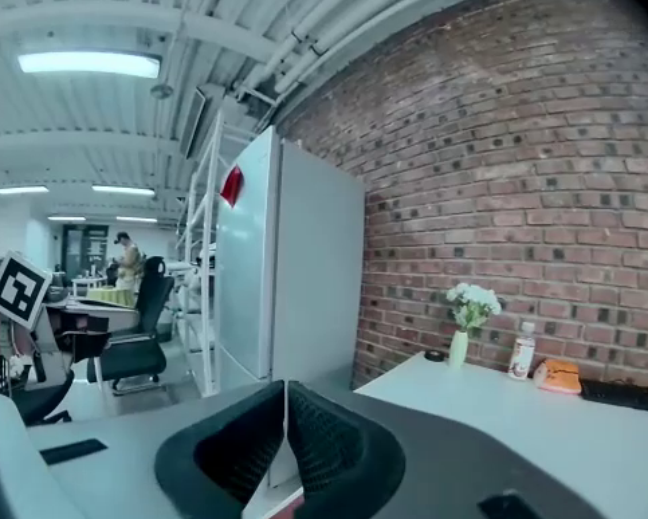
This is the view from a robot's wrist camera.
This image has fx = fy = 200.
Need to know the nearer one: the spot at pixel [122, 354] or the spot at pixel [273, 111].
=> The spot at pixel [122, 354].
How much extra distance from the camera does the spot at pixel [168, 179] have compared with the spot at pixel [427, 402]?
=> 269.5 cm.
What's the depth to the spot at pixel [373, 290]?
=> 99.8 cm.
